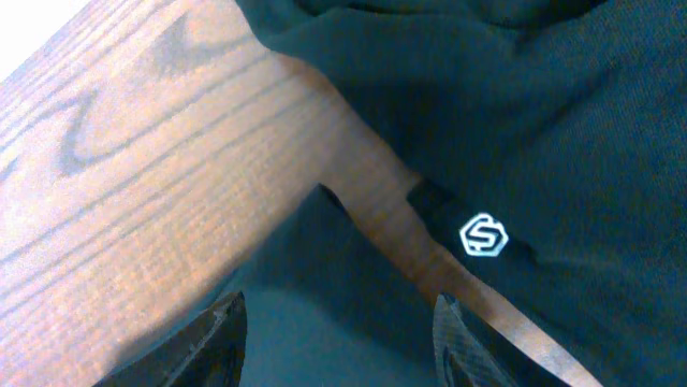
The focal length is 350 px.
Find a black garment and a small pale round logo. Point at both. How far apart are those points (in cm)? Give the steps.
Black garment: pixel (519, 92), depth ≈ 11.9 cm
Small pale round logo: pixel (483, 231), depth ≈ 12.7 cm
Offset across the image ≈ 4.9 cm
Depth offset = 12.7 - 11.9 = 0.8 cm
Straight-line distance = √(offset across the image² + depth offset²) = √(4.9² + 0.8²) = 5.0 cm
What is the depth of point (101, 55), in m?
0.216
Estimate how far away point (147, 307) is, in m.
0.183
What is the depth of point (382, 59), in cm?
13.9
